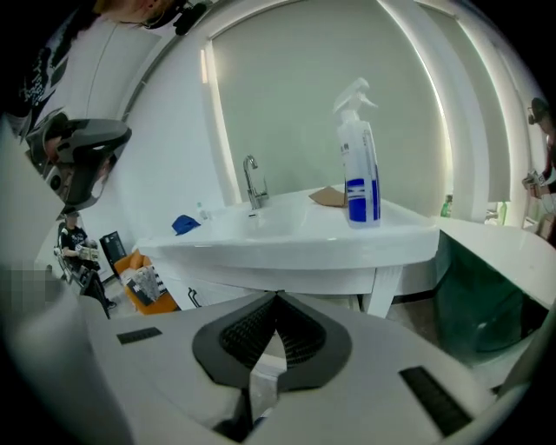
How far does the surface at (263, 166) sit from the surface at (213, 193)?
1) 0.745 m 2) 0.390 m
2) 0.390 m
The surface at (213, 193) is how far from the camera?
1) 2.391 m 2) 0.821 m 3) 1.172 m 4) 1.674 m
2) 0.821 m
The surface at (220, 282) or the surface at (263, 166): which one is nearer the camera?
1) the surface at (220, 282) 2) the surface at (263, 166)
1) the surface at (220, 282)
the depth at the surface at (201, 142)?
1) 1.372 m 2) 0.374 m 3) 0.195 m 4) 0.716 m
4) 0.716 m
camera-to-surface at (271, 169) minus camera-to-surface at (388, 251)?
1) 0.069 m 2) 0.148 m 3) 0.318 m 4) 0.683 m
4) 0.683 m
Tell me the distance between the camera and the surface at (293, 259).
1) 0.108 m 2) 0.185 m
2) 0.185 m
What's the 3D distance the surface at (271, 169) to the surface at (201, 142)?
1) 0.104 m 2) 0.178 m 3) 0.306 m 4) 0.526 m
4) 0.526 m
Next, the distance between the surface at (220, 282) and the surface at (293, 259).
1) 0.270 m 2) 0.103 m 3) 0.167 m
1) 0.270 m
